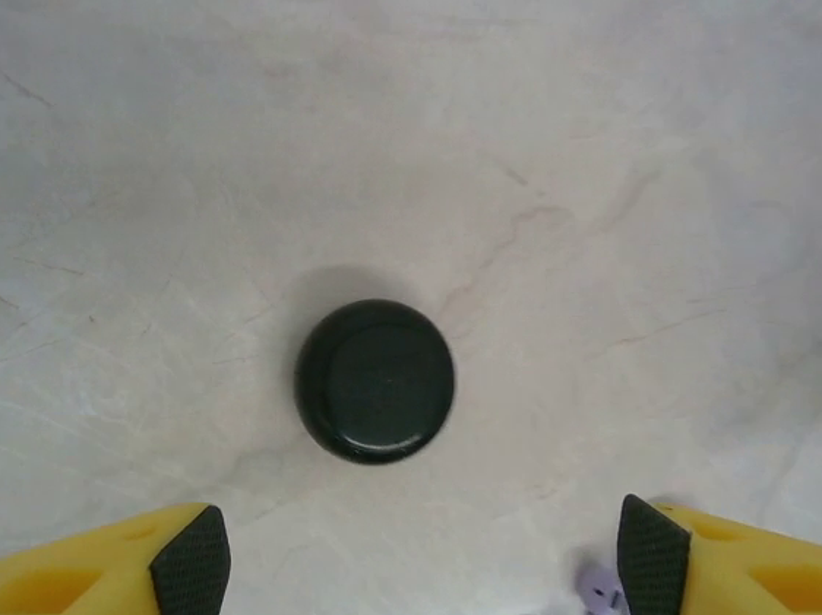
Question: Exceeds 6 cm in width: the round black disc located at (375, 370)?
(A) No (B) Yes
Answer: A

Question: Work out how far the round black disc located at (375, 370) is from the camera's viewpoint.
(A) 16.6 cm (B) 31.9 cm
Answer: A

